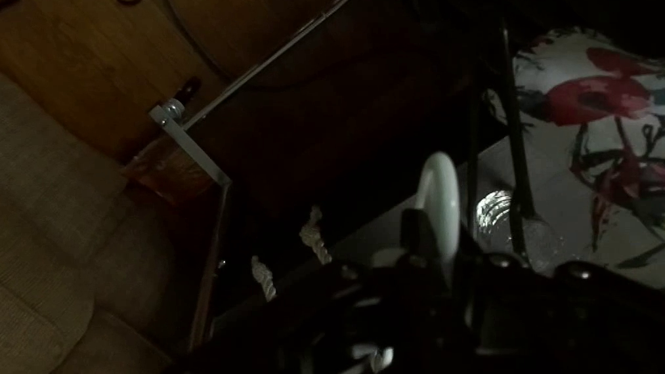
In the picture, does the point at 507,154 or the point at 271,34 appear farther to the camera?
the point at 271,34

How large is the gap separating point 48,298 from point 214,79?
0.445 m

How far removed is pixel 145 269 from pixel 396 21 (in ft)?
1.912

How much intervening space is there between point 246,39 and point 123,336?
1.665 feet

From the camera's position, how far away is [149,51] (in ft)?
2.705

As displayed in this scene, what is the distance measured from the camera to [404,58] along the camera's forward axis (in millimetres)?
843

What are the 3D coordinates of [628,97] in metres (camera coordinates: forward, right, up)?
(0.259, 0.161, 0.049)

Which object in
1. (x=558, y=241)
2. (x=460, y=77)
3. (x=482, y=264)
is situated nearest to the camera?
(x=482, y=264)

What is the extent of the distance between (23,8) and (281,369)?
0.900 meters

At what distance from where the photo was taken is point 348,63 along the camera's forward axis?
836mm

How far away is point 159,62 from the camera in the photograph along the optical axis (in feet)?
2.738

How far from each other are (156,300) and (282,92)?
0.402m

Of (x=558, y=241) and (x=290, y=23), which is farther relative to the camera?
(x=290, y=23)

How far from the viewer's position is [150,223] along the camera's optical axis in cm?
87.5

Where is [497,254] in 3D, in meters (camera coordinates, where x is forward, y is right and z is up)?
(0.130, 0.045, -0.018)

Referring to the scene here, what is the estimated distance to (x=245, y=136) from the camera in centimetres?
87.0

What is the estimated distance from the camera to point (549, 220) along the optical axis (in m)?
0.478

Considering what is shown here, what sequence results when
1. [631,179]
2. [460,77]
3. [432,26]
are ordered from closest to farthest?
1. [631,179]
2. [432,26]
3. [460,77]

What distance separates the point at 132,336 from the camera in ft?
2.216

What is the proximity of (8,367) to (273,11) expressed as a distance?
2.050ft

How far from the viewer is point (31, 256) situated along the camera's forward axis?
58.5 cm

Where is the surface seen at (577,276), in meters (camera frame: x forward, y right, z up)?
(0.116, 0.060, -0.022)

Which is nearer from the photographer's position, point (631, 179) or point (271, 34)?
point (631, 179)
